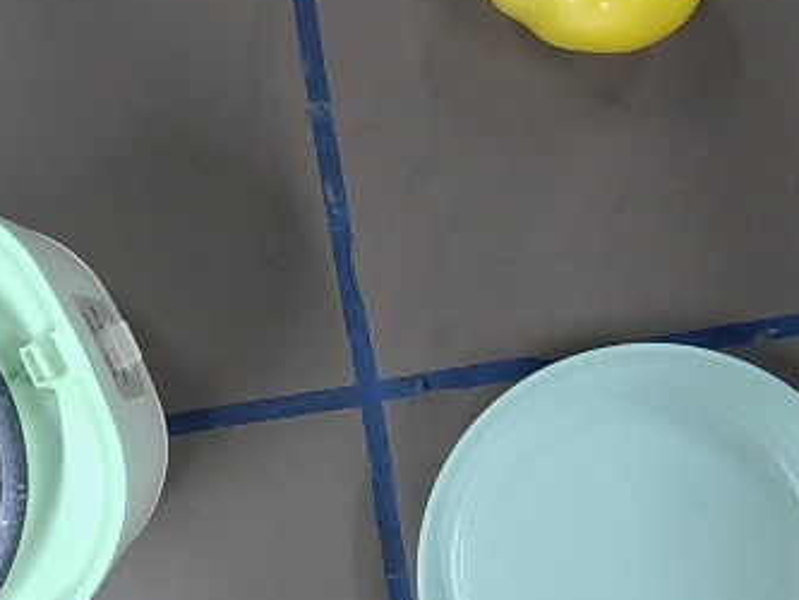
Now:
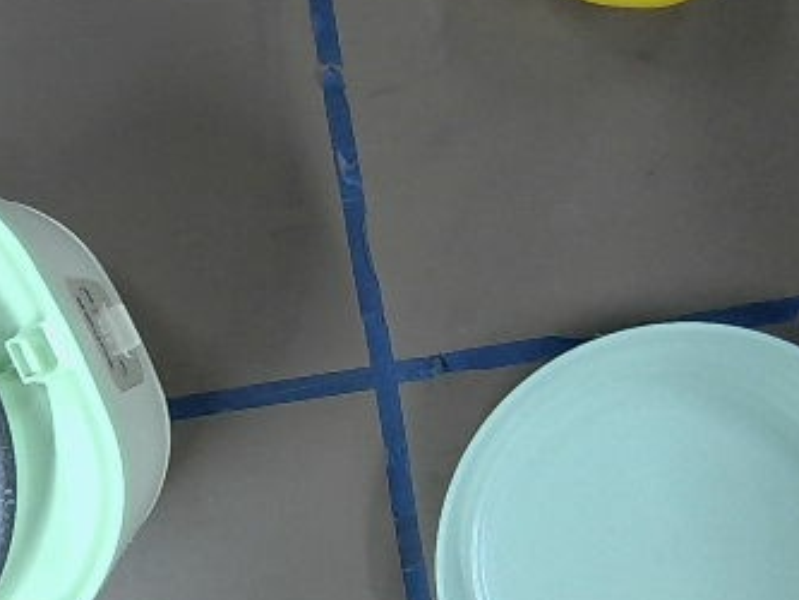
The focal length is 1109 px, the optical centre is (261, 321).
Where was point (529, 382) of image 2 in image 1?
[504, 399]
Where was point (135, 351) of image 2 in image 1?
[136, 366]
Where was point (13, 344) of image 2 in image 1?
[26, 352]
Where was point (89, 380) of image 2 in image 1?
[96, 386]
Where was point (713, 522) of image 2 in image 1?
[679, 532]
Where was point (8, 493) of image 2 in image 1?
[20, 487]
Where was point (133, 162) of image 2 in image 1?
[134, 192]
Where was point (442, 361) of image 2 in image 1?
[424, 380]
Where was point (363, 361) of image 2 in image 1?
[349, 379]
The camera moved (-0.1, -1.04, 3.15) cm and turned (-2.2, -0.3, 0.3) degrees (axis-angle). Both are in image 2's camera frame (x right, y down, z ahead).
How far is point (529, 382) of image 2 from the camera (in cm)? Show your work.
Same point in image 1: (504, 399)
Lens distortion: small
Without the rotation = (504, 399) rotated by (2.2, 0.3, -0.3) degrees = (510, 355)
Parallax in y = 355 - 382 = -27 px
Pixels from centre = 355 - 321 = 34 px
Depth = (focal length · move down - pixels from centre · move ahead) / parallax = (1109 · (-1.04) - 34 · 3.15) / (-27) = (-1153.36 - 107.1) / (-27) = -1260.46 / (-27) = 46.7 cm
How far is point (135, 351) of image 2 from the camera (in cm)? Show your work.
Same point in image 1: (136, 366)
Lens distortion: small
Without the rotation = (136, 366) rotated by (2.2, 0.3, -0.3) degrees = (142, 324)
Parallax in y = 324 - 351 = -27 px
Pixels from centre = 324 - 321 = 3 px
Depth = (focal length · move down - pixels from centre · move ahead) / parallax = (1109 · (-1.04) - 3 · 3.15) / (-27) = (-1153.36 - 9.45) / (-27) = -1162.81 / (-27) = 43.1 cm
